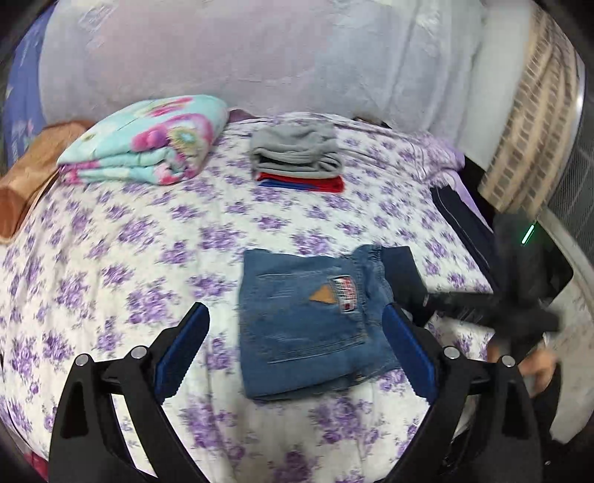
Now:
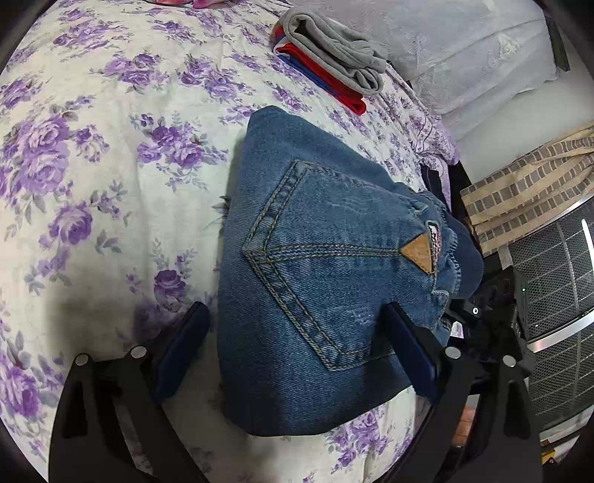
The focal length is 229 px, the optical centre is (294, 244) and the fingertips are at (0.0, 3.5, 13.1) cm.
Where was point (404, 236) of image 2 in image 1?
[313, 291]
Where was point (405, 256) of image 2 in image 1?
[314, 300]
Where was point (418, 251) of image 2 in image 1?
[322, 295]
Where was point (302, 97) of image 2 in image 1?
[283, 214]
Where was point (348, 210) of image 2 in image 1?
[283, 294]
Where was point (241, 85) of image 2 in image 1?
[237, 232]
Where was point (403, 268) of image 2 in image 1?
[313, 306]
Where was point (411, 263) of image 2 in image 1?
[319, 302]
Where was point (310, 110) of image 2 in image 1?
[289, 223]
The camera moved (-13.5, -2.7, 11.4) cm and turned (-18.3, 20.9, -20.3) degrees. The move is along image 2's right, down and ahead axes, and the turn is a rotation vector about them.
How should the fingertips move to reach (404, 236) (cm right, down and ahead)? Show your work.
Match in image 1: (313, 291)
Lens distortion: small
Without the rotation = (313, 291) rotated by (18.3, -20.9, 20.3) degrees = (224, 207)
Parallax in x = 224 − 404 = -180 px
Pixels from centre = 224 − 294 = -70 px
Depth = (focal length × move right − pixels from centre × move ahead) ÷ parallax = (229 × (-13.5) − (-70) × 11.4) ÷ (-180) = (-3091.5 − (-798)) ÷ (-180) = -2293.5 ÷ (-180) = 12.7 cm
Right of the camera ≈ 6.6 cm
Down from the camera ≈ -0.5 cm
From the fingertips = (right, down, depth) − fingertips = (6.6, -0.5, 12.7) − (0.0, 3.5, 13.1) = (6.6, -4.0, -0.4) cm
Between the fingers? no
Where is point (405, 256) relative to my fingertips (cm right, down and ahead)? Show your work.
Match in image 1: (314, 300)
Lens distortion: small
Without the rotation = (314, 300) rotated by (18.3, -20.9, 20.3) degrees = (222, 216)
Parallax in x = 222 − 405 = -183 px
Pixels from centre = 222 − 294 = -72 px
Depth = (focal length × move right − pixels from centre × move ahead) ÷ parallax = (229 × (-13.5) − (-72) × 11.4) ÷ (-183) = (-3091.5 − (-820.8)) ÷ (-183) = -2270.7 ÷ (-183) = 12.4 cm
Right of the camera ≈ 6.6 cm
Down from the camera ≈ 0.7 cm
From the fingertips = (right, down, depth) − fingertips = (6.6, 0.7, 12.4) − (0.0, 3.5, 13.1) = (6.6, -2.8, -0.7) cm
Between the fingers? no
